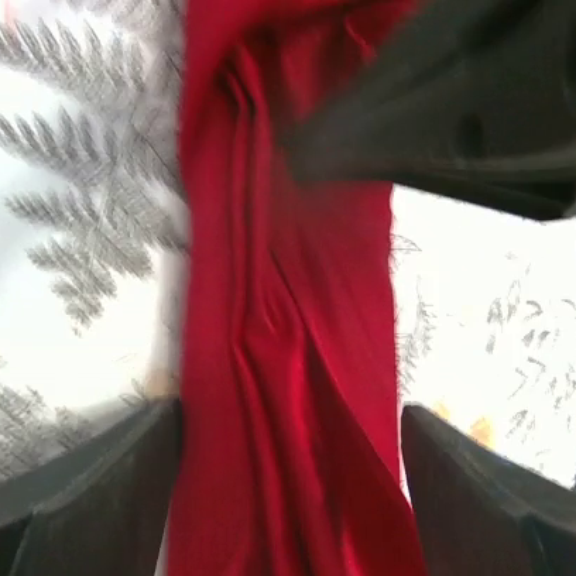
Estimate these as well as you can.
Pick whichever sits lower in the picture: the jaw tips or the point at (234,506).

The point at (234,506) is lower in the picture.

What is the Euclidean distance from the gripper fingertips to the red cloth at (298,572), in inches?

1.9 inches from the fingertips.

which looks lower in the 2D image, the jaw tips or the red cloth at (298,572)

In the 2D image, the red cloth at (298,572) appears lower than the jaw tips.

